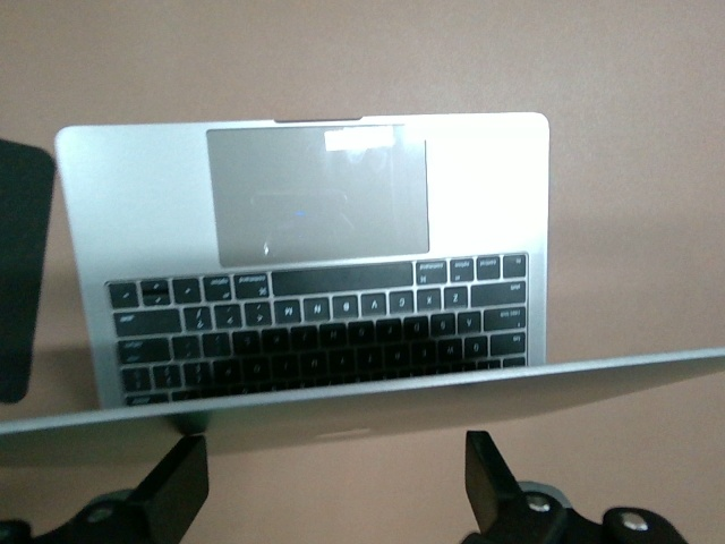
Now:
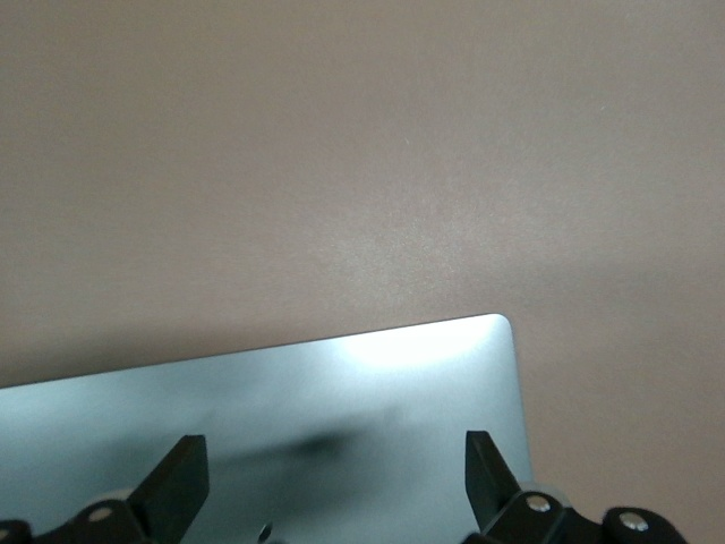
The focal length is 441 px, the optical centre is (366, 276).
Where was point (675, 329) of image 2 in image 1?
[698, 154]
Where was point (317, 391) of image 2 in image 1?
[382, 164]
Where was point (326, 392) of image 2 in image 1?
[389, 166]
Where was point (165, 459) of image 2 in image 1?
on the gripper
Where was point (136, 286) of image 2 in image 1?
[237, 56]
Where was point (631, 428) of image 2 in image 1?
[640, 235]
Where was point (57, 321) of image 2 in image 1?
[173, 80]
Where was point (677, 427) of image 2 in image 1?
[680, 240]
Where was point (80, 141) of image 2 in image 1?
out of view
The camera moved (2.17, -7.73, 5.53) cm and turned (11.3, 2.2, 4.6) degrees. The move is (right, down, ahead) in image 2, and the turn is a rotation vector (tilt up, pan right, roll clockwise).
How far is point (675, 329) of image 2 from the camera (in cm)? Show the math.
Same point in image 1: (698, 154)
Lens distortion: small
Without the rotation = (698, 154) rotated by (-11.3, -2.2, -4.6) degrees = (654, 222)
Disparity in y = 222 - 329 = -107 px
Pixels from centre = 222 - 276 = -54 px
Depth = (focal length * move down - pixels from centre * move ahead) / disparity = (441 * (-7.73) - (-54) * 5.53) / (-107) = (-3408.93 - (-298.62)) / (-107) = -3110.31 / (-107) = 29.1 cm
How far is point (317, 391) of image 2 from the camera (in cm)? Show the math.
Same point in image 1: (382, 164)
Lens distortion: small
Without the rotation = (382, 164) rotated by (-11.3, -2.2, -4.6) degrees = (359, 253)
Disparity in y = 253 - 391 = -138 px
Pixels from centre = 253 - 276 = -23 px
Depth = (focal length * move down - pixels from centre * move ahead) / disparity = (441 * (-7.73) - (-23) * 5.53) / (-138) = (-3408.93 - (-127.19)) / (-138) = -3281.74 / (-138) = 23.8 cm
